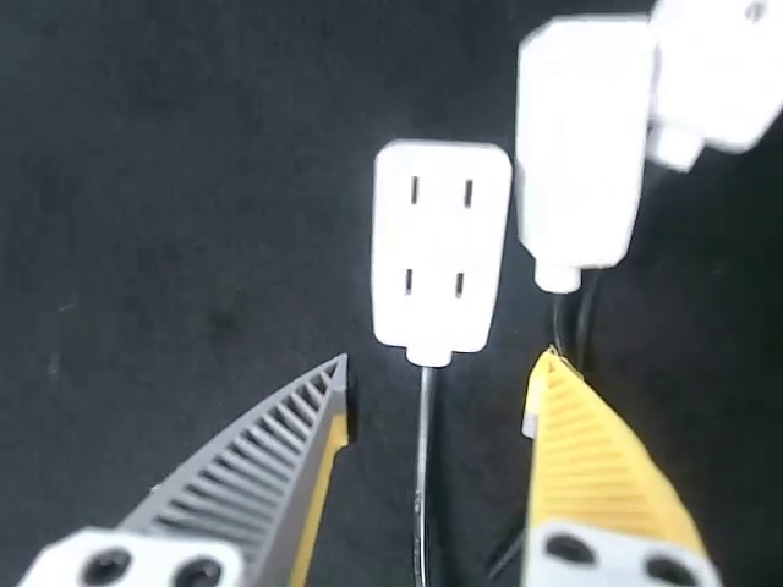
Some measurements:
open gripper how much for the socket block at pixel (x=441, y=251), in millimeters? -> 28
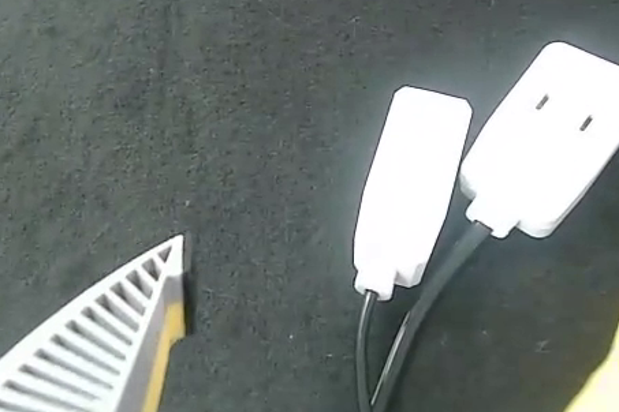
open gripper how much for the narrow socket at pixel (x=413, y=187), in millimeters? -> 22
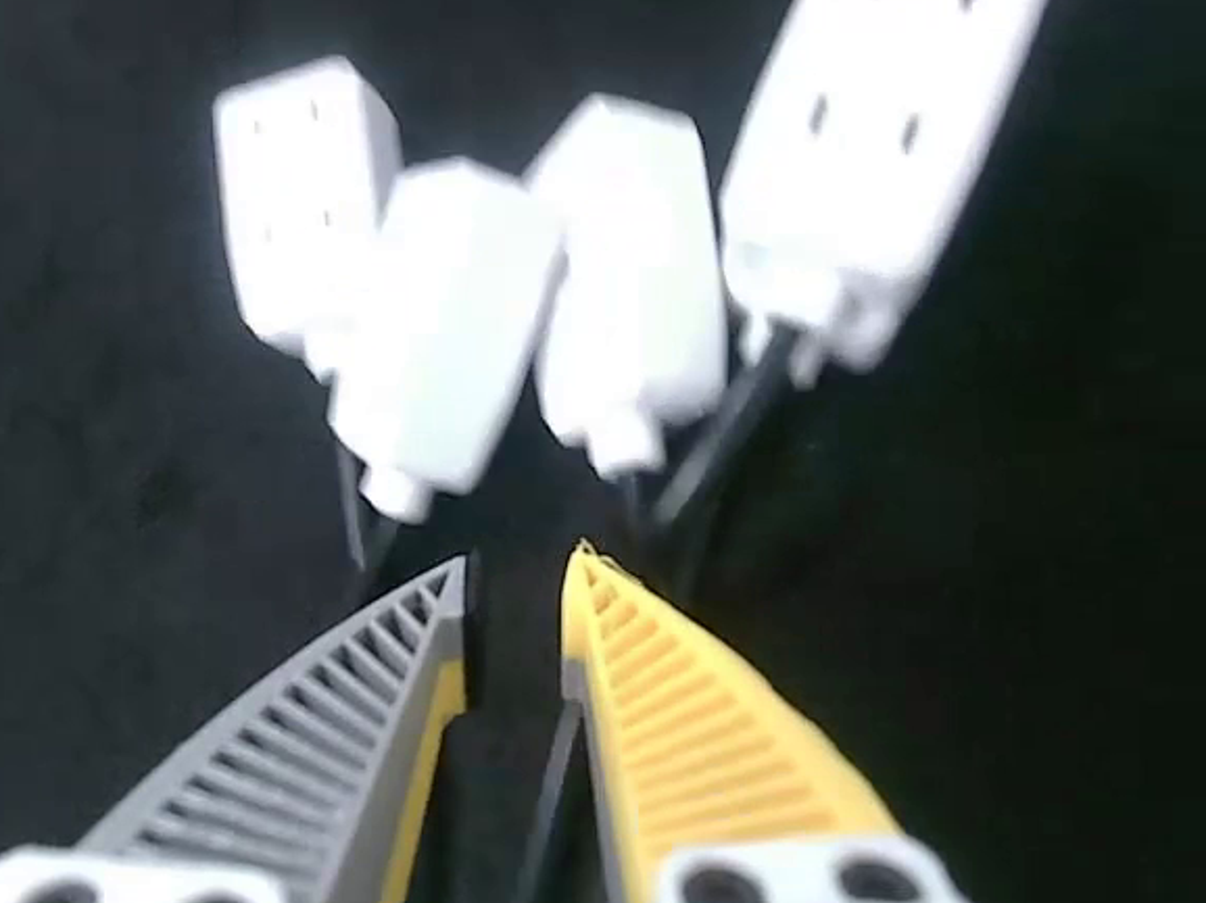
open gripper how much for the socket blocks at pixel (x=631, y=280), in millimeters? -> 25
